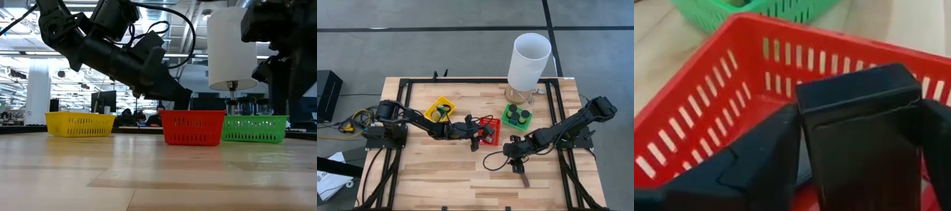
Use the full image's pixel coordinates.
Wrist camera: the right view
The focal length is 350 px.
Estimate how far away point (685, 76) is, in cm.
16.2
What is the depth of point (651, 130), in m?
0.147
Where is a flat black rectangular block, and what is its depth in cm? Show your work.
Pixel: (855, 138)
Edge pixels: (812, 166), (920, 145)
Size in pixels = √((920 − 812)² + (166 − 145)²) = 110 px
True size ≈ 3.2 cm
Distance = focal length × true size ÷ size in pixels = 350 × 3.2 ÷ 110 = 10.2 cm
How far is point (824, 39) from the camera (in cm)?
18.6
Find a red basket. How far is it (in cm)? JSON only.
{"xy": [732, 45], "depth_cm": 19.4}
